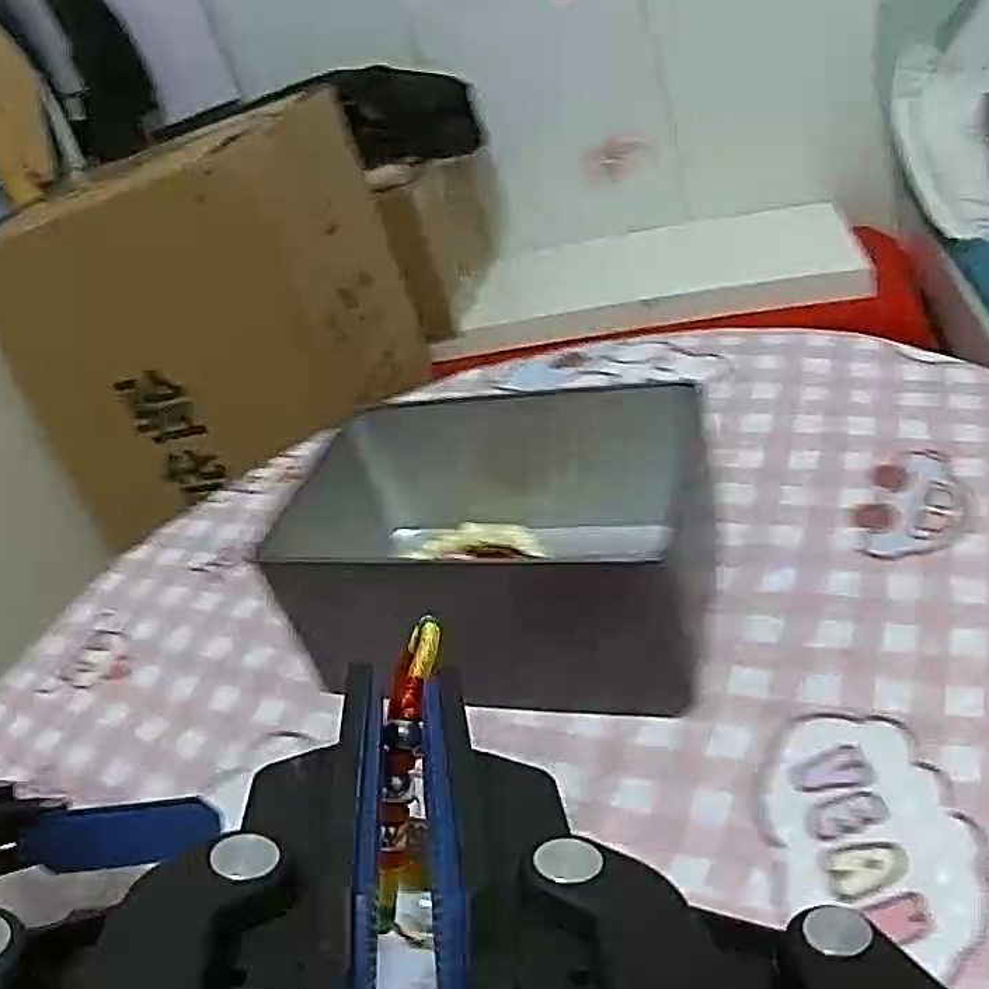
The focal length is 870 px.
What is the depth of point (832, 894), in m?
0.19
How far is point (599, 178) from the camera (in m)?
1.41
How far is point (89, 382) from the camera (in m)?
1.05
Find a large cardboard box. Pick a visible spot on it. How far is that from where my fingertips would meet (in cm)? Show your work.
Where the fingertips would meet: pixel (401, 717), depth ~ 12.9 cm
Large cardboard box: pixel (206, 306), depth ~ 92.9 cm
Forward = object depth - fingertip depth = 92.9 - 12.9 = 80.0 cm
Right of the fingertips ~ -20.7 cm
Down from the fingertips ~ -22.4 cm
Straight-line distance = sqrt(forward**2 + right**2 + down**2) = sqrt(80.0**2 + (-20.7)**2 + (-22.4)**2) = 85.6 cm
